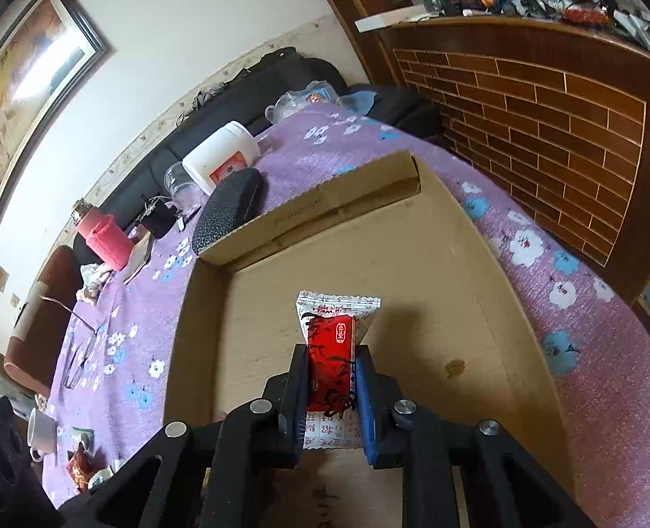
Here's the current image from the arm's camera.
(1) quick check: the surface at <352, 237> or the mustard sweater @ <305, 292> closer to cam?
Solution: I don't see the mustard sweater anywhere in the frame.
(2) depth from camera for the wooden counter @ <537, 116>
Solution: Approx. 47.8 cm.
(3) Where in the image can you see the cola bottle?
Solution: I can't tell, because I don't see any cola bottle.
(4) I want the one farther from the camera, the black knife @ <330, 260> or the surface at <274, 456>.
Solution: I'd need a view that shows the black knife, and this one doesn't.
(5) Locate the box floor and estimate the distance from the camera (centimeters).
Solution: <423, 330>, 14.5 cm
